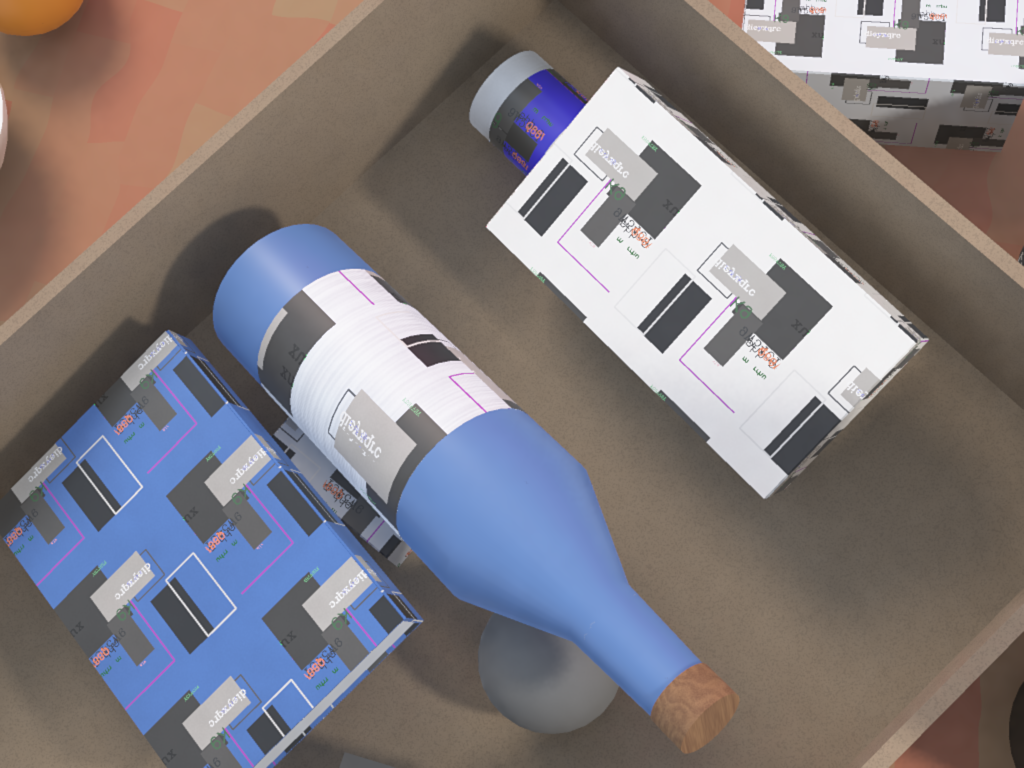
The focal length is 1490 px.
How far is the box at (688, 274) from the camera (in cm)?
68.1
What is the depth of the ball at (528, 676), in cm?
66.3
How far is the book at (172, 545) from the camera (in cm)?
71.6
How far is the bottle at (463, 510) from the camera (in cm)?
61.9
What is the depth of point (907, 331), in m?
0.637
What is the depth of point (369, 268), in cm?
69.9
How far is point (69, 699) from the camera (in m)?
0.742
